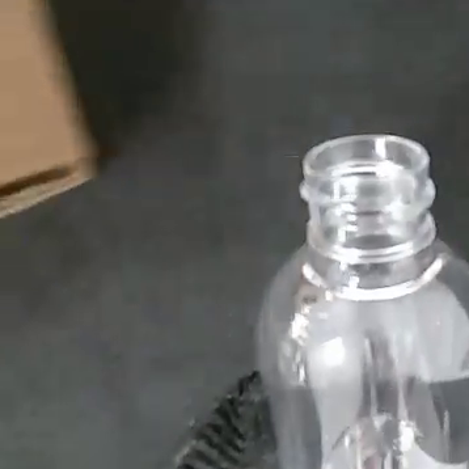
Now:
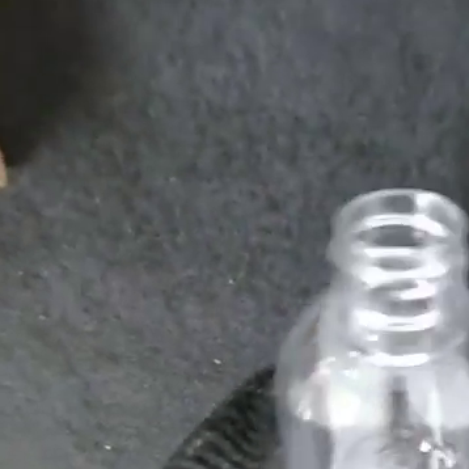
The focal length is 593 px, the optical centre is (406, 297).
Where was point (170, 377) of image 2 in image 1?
[230, 370]
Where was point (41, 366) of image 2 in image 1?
[95, 388]
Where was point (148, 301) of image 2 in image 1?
[213, 284]
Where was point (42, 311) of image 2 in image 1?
[104, 319]
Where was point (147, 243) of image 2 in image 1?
[215, 219]
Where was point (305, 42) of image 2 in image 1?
[355, 8]
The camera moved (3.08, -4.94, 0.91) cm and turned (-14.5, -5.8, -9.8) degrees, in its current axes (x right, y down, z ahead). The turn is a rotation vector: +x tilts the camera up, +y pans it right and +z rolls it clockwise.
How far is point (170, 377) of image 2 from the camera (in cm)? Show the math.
Same point in image 1: (230, 370)
Lens distortion: small
Without the rotation = (230, 370) rotated by (14.5, 5.8, 9.8) degrees = (296, 194)
Shift in y = 194 − 377 = -183 px
Pixels from centre = 194 − 297 = -103 px
Depth = (focal length × move down − pixels from centre × move ahead) ÷ shift = (593 × (-4.94) − (-103) × 0.91) ÷ (-183) = (-2929.42 − (-93.73)) ÷ (-183) = -2835.69 ÷ (-183) = 15.5 cm
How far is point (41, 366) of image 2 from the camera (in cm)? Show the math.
Same point in image 1: (95, 388)
Lens distortion: small
Without the rotation = (95, 388) rotated by (14.5, 5.8, 9.8) degrees = (169, 190)
Shift in y = 190 − 366 = -176 px
Pixels from centre = 190 − 297 = -107 px
Depth = (focal length × move down − pixels from centre × move ahead) ÷ shift = (593 × (-4.94) − (-107) × 0.91) ÷ (-176) = (-2929.42 − (-97.37)) ÷ (-176) = -2832.05 ÷ (-176) = 16.1 cm
